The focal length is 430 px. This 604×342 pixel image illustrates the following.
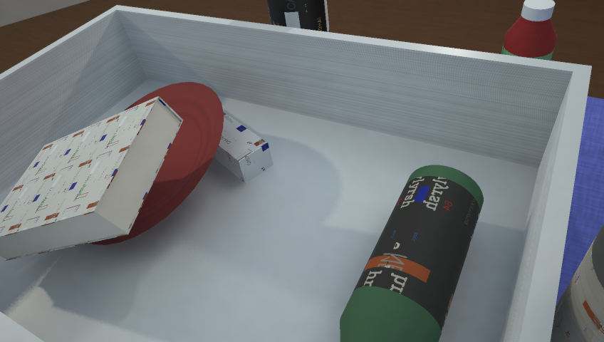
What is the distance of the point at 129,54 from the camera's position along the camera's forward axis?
64.8 centimetres

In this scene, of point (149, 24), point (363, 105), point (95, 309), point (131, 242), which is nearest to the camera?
point (95, 309)

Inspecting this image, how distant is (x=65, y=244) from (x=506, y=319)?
365mm

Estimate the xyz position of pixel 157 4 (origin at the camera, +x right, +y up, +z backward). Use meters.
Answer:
(-0.897, 1.034, -2.649)

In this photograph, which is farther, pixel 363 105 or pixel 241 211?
pixel 363 105

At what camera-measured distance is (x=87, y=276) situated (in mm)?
425

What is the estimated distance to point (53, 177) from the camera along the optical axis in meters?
0.401

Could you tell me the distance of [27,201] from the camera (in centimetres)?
39.7

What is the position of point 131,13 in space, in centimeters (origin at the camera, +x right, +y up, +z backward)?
(-24.0, 22.1, -60.0)

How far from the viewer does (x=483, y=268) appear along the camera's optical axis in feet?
1.229

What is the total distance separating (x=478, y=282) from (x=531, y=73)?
0.194 meters

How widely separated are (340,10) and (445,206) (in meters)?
2.102

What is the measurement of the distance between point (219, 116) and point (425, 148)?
0.775 ft

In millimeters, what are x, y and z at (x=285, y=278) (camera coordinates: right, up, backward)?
(-15, -100, -394)

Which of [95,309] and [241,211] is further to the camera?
[241,211]

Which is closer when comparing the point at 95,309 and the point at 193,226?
the point at 95,309

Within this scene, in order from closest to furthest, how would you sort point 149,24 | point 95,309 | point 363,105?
point 95,309, point 363,105, point 149,24

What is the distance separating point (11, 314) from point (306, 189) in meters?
0.312

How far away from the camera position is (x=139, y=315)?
1.268ft

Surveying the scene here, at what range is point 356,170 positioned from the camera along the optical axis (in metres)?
0.481

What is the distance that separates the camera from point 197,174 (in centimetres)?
43.1

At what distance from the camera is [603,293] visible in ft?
0.651
